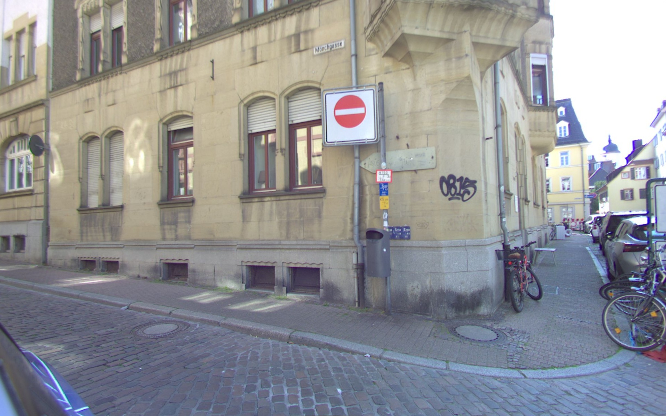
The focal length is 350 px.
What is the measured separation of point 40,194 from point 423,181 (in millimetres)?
11197

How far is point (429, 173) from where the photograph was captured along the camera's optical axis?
527 centimetres

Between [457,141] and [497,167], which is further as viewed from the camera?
[497,167]

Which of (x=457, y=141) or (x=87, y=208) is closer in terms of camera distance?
(x=457, y=141)

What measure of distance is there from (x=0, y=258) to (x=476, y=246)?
14184mm

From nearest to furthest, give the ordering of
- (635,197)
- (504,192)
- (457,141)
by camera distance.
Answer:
(457,141) → (504,192) → (635,197)

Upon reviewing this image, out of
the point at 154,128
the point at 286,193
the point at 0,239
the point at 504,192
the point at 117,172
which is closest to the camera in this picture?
the point at 286,193

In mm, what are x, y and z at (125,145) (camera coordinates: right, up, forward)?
(-5046, 1474, 8607)

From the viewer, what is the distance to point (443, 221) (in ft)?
17.0

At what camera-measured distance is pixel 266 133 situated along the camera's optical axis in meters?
6.95

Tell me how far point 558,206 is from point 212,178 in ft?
141

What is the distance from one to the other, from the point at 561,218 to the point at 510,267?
3998 centimetres

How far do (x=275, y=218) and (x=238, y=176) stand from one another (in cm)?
120

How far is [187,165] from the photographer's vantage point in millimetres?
8047

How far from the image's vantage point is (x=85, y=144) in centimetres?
960

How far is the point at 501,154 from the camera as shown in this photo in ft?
21.0

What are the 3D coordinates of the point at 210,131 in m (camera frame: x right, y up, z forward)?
(-2.48, 1.56, 7.32)

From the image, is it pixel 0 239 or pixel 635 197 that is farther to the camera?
pixel 635 197

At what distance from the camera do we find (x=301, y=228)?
6242 millimetres

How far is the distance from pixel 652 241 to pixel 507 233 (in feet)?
7.10

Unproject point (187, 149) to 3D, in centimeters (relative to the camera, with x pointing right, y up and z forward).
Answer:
(-327, 130, 804)

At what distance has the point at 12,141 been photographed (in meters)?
11.6

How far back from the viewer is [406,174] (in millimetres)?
5436
